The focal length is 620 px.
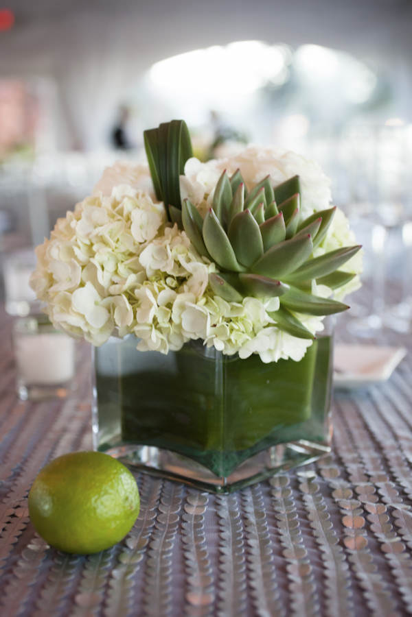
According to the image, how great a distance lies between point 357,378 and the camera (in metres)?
0.81

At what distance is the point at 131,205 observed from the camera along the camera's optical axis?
1.69ft

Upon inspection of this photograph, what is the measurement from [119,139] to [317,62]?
2963 millimetres

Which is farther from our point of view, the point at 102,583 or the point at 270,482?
the point at 270,482

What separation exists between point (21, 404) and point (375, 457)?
441mm

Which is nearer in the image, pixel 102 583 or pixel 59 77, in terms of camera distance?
pixel 102 583

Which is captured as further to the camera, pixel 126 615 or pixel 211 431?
pixel 211 431

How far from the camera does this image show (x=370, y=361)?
898mm

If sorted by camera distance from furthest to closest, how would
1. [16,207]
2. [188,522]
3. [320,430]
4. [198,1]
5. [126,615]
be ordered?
[198,1], [16,207], [320,430], [188,522], [126,615]

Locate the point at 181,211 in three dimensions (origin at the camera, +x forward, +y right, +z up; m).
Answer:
(0.53, -0.02, 0.08)

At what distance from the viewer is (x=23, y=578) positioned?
1.36ft

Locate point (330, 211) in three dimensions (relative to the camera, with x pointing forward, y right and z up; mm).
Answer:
(500, 100, 78)

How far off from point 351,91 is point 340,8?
106 centimetres

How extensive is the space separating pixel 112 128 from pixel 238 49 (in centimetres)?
195

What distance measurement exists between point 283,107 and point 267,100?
243 millimetres

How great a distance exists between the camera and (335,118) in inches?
318

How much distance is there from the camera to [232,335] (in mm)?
471

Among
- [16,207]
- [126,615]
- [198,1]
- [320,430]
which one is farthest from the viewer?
[198,1]

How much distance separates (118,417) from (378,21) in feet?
25.4

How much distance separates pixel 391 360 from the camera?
34.4 inches

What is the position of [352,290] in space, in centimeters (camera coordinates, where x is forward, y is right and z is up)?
(58, 14, 2)

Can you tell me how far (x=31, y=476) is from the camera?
0.59m

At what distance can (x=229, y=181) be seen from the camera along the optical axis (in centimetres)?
50
